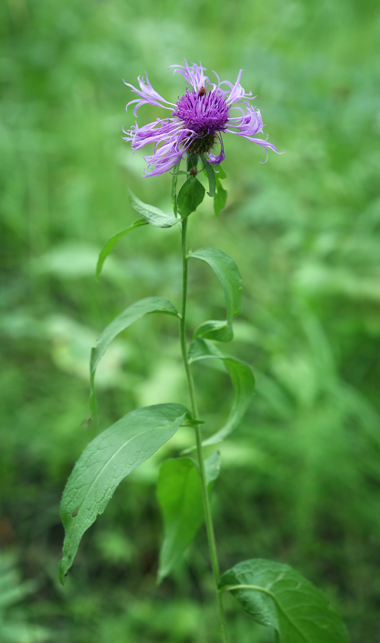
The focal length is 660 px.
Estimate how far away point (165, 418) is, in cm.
23.8
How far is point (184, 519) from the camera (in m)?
0.287
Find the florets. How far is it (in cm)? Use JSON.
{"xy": [195, 120], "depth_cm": 22.5}
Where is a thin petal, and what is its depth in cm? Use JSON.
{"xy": [146, 95], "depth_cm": 24.2}
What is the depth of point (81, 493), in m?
0.221
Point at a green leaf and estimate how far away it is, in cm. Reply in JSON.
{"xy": [112, 468], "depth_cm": 22.0}
